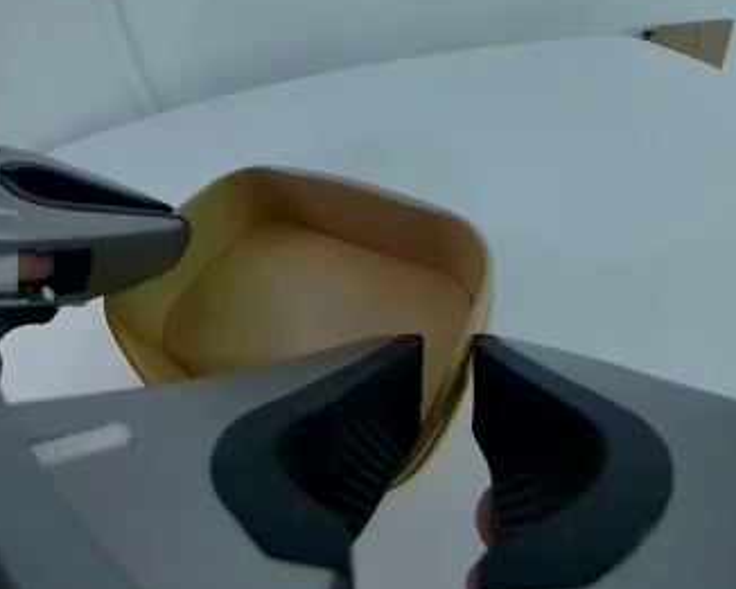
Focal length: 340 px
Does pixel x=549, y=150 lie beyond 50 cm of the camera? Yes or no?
No
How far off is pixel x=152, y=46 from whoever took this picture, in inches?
17.0
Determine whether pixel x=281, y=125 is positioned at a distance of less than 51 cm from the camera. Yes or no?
Yes
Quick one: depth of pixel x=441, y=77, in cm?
37.0
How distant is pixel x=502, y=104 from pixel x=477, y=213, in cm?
17.3
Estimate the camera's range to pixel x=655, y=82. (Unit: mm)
264
